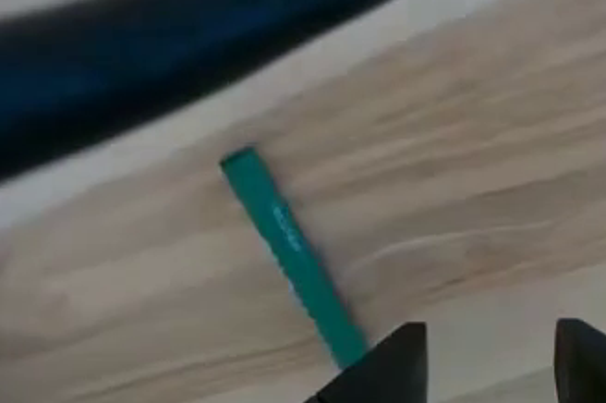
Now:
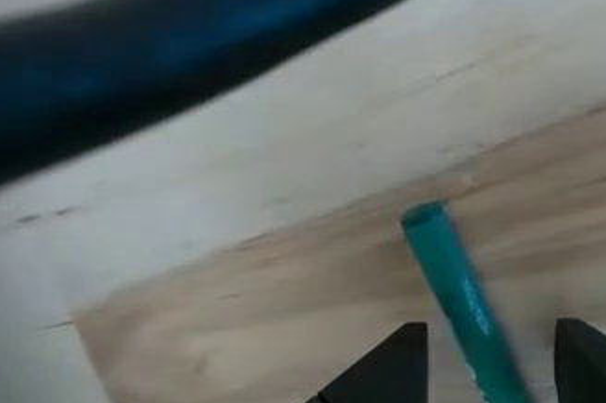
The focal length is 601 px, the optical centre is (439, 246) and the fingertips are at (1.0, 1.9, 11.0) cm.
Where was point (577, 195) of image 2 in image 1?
[365, 133]
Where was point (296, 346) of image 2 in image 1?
[146, 277]
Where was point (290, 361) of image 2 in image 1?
[143, 291]
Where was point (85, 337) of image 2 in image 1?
out of view
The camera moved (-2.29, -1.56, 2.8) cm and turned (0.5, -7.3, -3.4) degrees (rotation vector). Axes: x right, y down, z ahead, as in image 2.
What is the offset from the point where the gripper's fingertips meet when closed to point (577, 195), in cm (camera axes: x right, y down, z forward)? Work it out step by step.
Match in image 1: (365, 133)
Lens distortion: small
With the camera's turn undone = (365, 133) rotated by (-0.5, 7.3, 3.4) degrees = (449, 137)
Parallax in x = 449 - 577 = -128 px
Pixels from centre = 449 - 439 = 10 px
Depth = (focal length · move right - pixels from centre · move ahead) / parallax = (601 · (-2.29) - 10 · 2.8) / (-128) = (-1376.29 - 28) / (-128) = -1404.29 / (-128) = 11.0 cm
Right of the camera = (x - centre x) · depth / focal length = (577 - 439) · 11.0 / 601 = 2.5 cm
Down from the camera = (y - centre y) · depth / focal length = (195 - 246) · 11.0 / 601 = -0.9 cm
From the fingertips = (right, down, depth) - fingertips = (2.5, -0.9, 11.0) - (1.0, 1.9, 11.0) = (1.5, -2.8, 0.0) cm
Is that point where the fingertips would close? no
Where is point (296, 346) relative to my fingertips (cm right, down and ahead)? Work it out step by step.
Match in image 1: (146, 277)
Lens distortion: small
With the camera's turn undone = (146, 277) rotated by (-0.5, 7.3, 3.4) degrees = (234, 266)
Parallax in y = 266 - 346 = -80 px
Pixels from centre = 266 - 246 = 20 px
Depth = (focal length · move down - pixels from centre · move ahead) / parallax = (601 · (-1.56) - 20 · 2.8) / (-80) = (-937.56 - 56) / (-80) = -993.56 / (-80) = 12.4 cm
Right of the camera = (x - centre x) · depth / focal length = (296 - 439) · 12.4 / 601 = -3.0 cm
Down from the camera = (y - centre y) · depth / focal length = (346 - 246) · 12.4 / 601 = 2.1 cm
From the fingertips = (right, down, depth) - fingertips = (-3.0, 2.1, 12.4) - (1.0, 1.9, 11.0) = (-4.0, 0.2, 1.4) cm
Is that point where the fingertips would close? maybe
